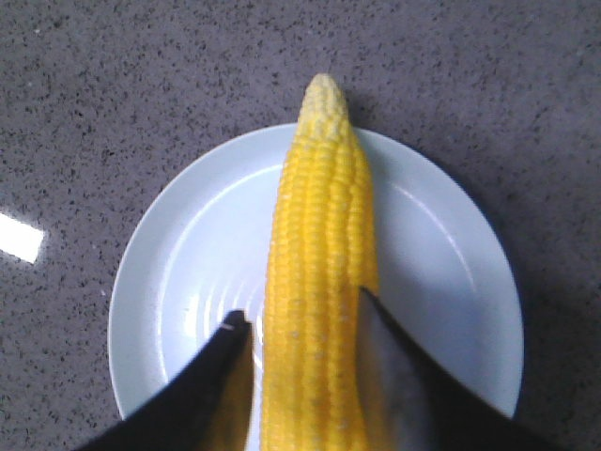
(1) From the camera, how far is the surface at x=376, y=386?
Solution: 9.4 cm
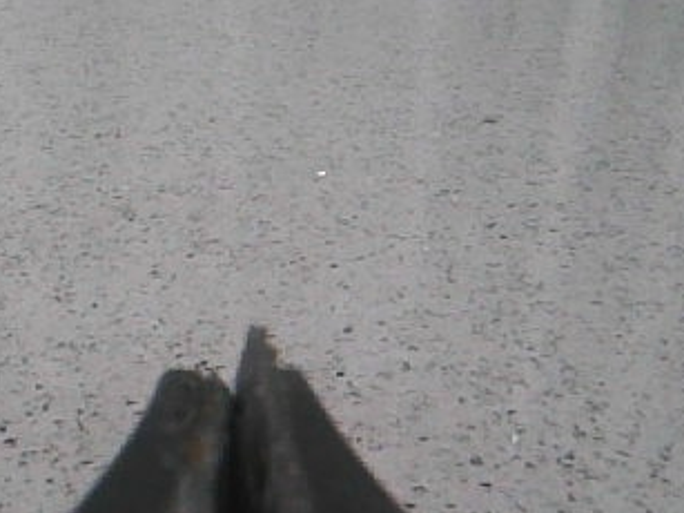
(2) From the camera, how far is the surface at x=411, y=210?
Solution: 34.6 cm
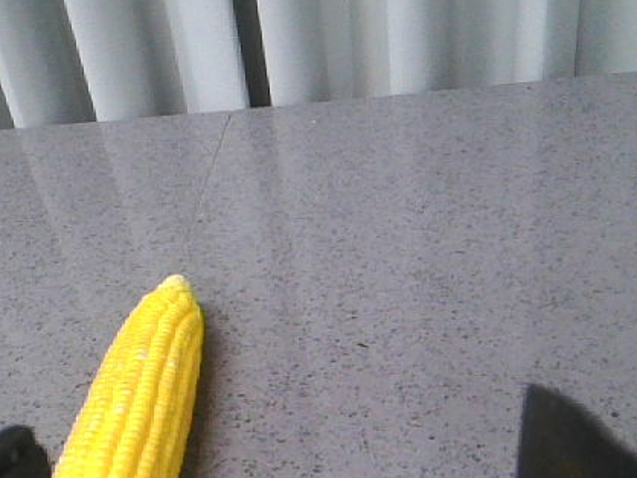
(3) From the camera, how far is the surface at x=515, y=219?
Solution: 49.9 cm
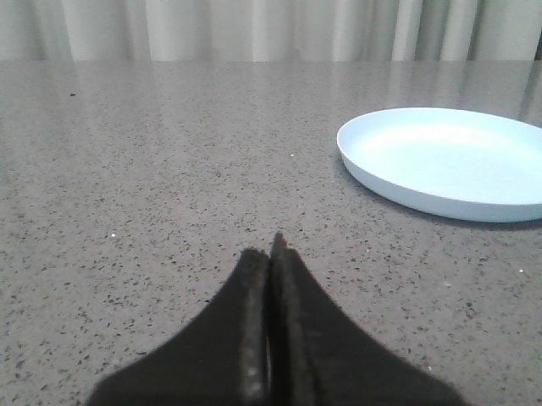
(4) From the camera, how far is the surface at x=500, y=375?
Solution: 16.6 cm
